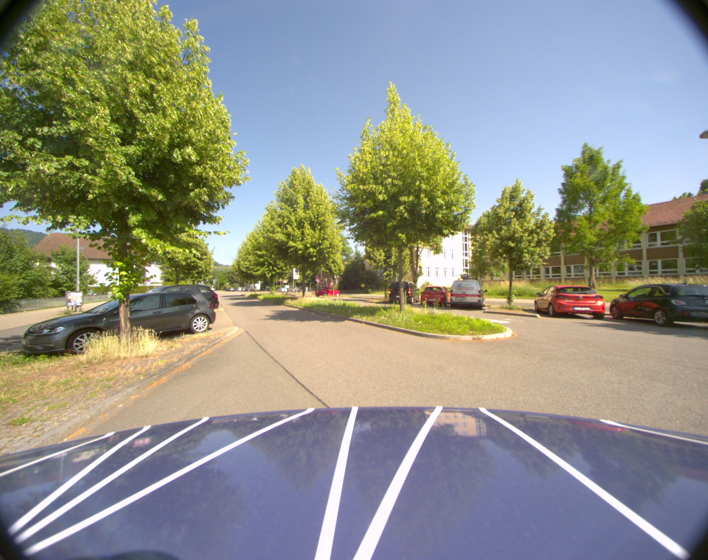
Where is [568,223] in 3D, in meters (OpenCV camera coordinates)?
(22.36, -6.15, 26.04)

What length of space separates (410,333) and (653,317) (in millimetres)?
8669

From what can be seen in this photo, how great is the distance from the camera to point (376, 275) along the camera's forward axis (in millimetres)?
41814

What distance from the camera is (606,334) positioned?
7453 mm

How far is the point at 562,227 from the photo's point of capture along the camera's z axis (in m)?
24.5

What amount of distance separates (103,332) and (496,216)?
1606 cm

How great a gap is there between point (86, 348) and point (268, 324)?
5.42m

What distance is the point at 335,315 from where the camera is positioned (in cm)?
1163

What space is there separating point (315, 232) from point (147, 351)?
1299 centimetres

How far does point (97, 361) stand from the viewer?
193 inches

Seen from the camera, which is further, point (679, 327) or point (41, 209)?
point (679, 327)

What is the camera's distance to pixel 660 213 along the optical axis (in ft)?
117

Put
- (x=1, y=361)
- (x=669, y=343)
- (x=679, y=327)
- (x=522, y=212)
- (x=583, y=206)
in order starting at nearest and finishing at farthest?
(x=1, y=361) < (x=669, y=343) < (x=679, y=327) < (x=522, y=212) < (x=583, y=206)

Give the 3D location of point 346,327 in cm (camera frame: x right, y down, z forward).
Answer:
(-35, 166, 935)

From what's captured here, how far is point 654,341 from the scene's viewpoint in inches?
256

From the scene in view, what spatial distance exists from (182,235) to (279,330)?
452 centimetres

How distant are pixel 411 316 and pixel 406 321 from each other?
0.74 m

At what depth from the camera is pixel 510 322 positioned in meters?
10.1

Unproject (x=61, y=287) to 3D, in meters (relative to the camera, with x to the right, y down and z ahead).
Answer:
(-33.26, 0.53, 28.08)

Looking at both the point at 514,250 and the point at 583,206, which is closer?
the point at 514,250

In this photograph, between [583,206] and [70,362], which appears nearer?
[70,362]

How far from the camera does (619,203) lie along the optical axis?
23.2 m

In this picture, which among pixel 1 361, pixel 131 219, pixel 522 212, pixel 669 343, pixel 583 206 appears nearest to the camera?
pixel 131 219
